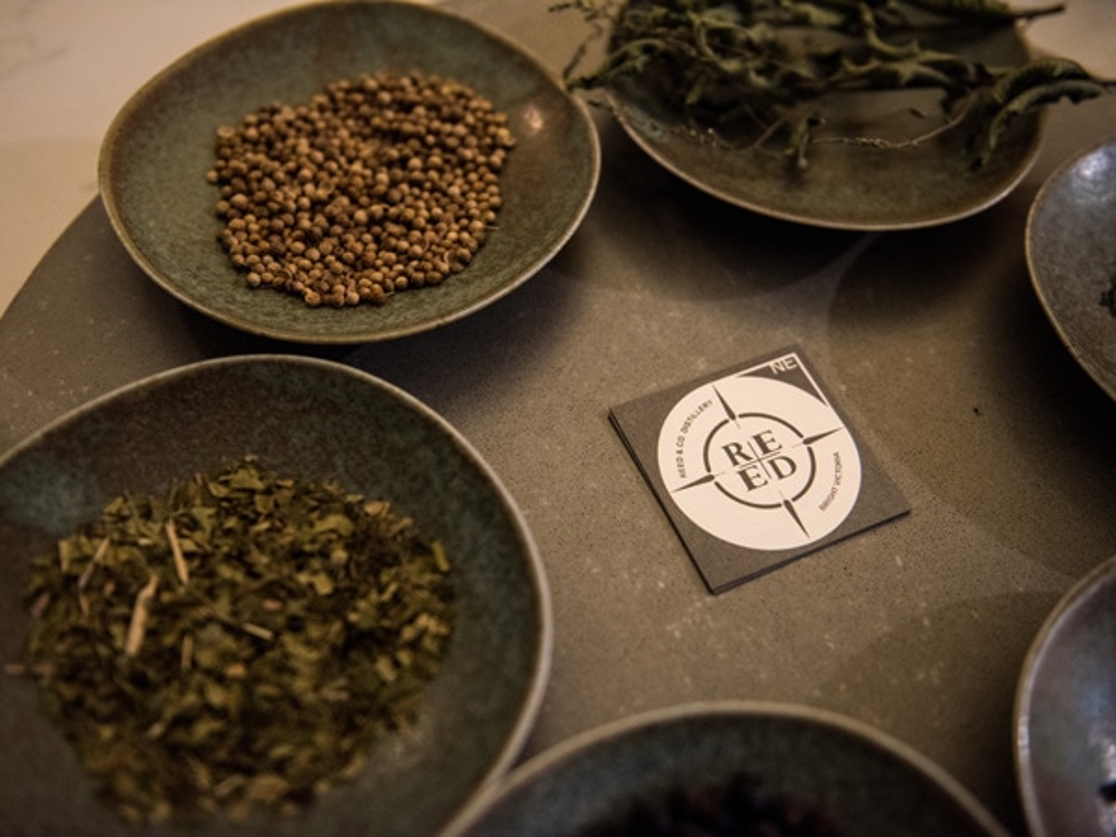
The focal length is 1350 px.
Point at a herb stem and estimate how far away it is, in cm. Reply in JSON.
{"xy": [140, 616], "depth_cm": 37.9}
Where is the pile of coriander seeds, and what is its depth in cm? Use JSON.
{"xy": [361, 188], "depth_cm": 48.3}
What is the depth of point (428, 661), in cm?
38.2
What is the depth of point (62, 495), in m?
0.40
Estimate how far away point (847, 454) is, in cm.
44.8
